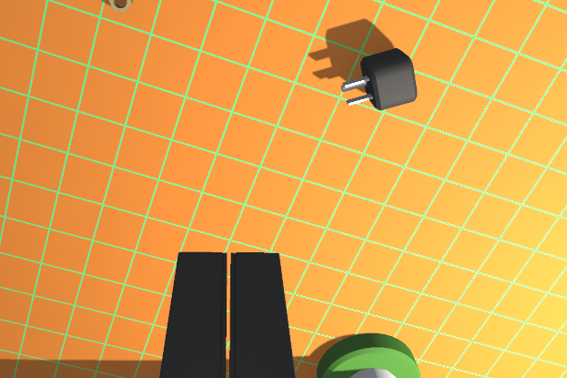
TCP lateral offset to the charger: right: 9.6 centimetres
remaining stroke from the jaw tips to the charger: 22.0 centimetres
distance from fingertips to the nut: 27.3 centimetres
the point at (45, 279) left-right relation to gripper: left
